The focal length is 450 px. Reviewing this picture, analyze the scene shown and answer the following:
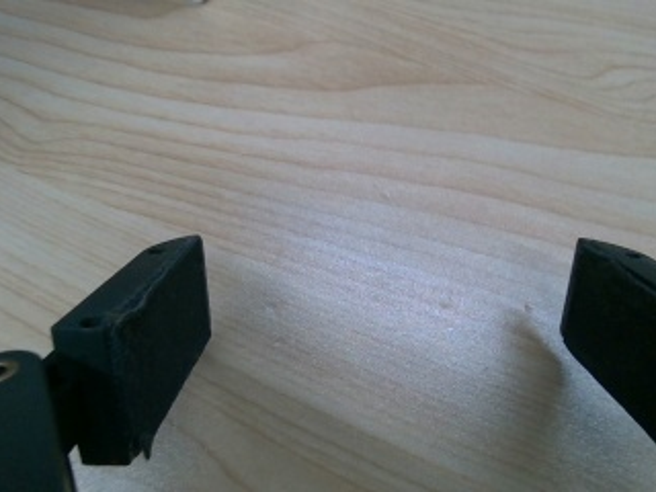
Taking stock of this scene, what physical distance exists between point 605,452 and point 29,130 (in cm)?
17.9

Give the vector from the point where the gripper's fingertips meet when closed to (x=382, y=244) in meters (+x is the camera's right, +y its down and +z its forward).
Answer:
(0.001, -0.007, 0.006)

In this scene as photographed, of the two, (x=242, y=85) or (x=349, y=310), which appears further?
(x=242, y=85)

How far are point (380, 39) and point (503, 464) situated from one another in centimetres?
13.5

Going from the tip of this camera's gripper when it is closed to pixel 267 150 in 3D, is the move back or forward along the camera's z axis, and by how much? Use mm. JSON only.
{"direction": "forward", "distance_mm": 22}

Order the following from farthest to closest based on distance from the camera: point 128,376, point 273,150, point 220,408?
point 273,150, point 220,408, point 128,376

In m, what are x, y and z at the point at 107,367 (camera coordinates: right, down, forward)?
(-0.030, 0.017, 0.063)

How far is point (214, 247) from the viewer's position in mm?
120

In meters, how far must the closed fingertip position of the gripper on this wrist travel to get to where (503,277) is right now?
0.031

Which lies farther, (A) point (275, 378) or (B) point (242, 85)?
(B) point (242, 85)

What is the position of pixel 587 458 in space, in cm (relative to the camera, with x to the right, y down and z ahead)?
(5.6, 4.6, 9.3)

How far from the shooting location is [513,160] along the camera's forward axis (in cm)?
12.9

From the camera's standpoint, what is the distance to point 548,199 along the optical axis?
0.404 feet

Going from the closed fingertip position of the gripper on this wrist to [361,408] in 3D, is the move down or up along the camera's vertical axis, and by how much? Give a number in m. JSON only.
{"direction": "down", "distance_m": 0.030}

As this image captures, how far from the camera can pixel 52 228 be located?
0.407 ft

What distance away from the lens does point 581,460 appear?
0.306ft

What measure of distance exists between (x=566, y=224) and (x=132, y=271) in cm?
10.8

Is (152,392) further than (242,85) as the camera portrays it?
No

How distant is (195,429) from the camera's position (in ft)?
0.326

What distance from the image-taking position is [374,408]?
10.0 cm

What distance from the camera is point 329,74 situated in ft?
0.484

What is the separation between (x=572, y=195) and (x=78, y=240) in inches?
5.40

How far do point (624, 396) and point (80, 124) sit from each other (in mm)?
158

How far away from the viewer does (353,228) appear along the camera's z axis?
0.396 ft

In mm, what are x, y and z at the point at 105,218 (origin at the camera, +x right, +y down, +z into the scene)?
(-61, -8, 125)

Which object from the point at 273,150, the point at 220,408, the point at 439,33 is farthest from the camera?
the point at 439,33

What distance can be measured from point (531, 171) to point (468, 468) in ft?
0.272
